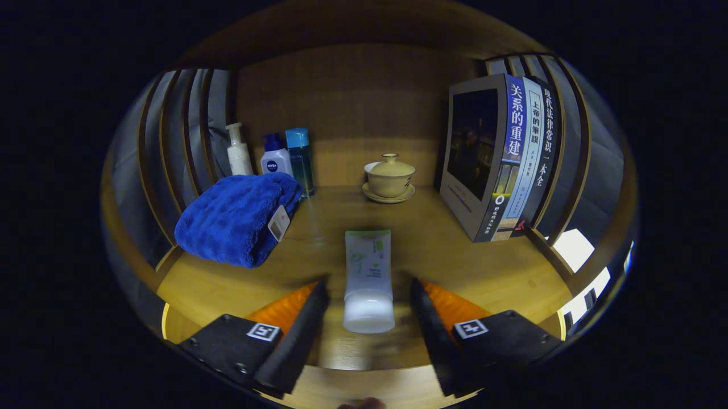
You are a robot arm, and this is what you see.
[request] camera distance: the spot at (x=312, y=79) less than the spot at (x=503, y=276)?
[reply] no
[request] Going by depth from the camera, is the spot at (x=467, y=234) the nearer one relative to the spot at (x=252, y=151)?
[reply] yes
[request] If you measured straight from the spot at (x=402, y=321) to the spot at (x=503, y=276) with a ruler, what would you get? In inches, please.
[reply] 5.5 inches
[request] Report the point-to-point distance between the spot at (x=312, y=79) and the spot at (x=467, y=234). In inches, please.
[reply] 16.7 inches
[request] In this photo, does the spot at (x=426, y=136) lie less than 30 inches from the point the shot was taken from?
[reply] yes
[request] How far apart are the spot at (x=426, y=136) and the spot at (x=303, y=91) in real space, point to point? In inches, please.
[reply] 10.8 inches
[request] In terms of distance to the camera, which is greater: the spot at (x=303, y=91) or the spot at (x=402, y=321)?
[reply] the spot at (x=303, y=91)
